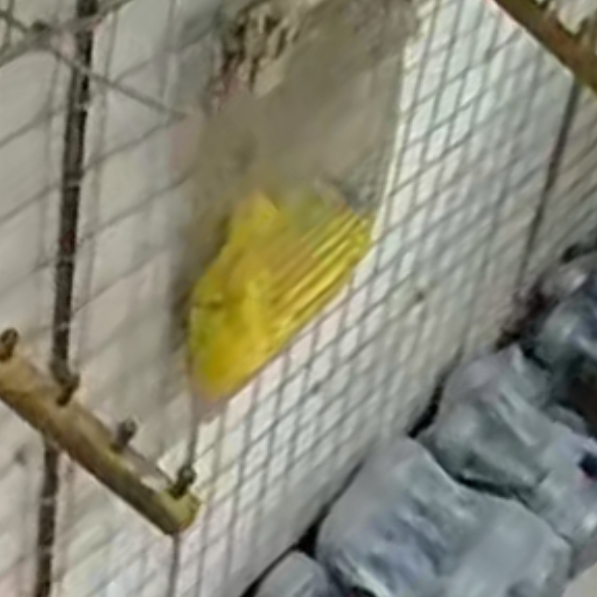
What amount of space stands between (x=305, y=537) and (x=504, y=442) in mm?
353

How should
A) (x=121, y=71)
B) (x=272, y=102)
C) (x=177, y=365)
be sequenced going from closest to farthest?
1. (x=121, y=71)
2. (x=272, y=102)
3. (x=177, y=365)

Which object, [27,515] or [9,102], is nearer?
[9,102]

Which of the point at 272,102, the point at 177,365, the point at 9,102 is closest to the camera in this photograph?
the point at 9,102

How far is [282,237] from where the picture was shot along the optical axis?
3.588 feet

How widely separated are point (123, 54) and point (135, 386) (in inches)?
14.33

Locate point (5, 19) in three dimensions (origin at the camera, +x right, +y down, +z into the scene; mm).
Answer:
(-160, -152, 760)

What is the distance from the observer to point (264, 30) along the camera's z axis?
2.981 ft

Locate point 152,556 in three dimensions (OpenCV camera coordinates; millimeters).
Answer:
(-134, 234, 1320)

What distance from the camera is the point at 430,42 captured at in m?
1.293

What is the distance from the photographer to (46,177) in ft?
2.883

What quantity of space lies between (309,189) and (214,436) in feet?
1.044

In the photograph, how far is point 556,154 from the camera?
169.0 cm

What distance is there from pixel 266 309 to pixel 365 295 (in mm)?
390

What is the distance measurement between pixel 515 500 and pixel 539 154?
40.5 centimetres

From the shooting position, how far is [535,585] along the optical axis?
5.498 feet

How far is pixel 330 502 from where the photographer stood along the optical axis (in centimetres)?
159.5

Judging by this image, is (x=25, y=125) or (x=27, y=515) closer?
(x=25, y=125)

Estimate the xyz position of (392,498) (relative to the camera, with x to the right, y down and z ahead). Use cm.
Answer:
(10.4, 22.3, 165.2)

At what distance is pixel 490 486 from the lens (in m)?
1.739

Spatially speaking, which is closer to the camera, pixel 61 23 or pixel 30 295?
pixel 61 23

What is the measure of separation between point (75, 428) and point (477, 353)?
4.291 ft

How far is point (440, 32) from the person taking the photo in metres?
1.296
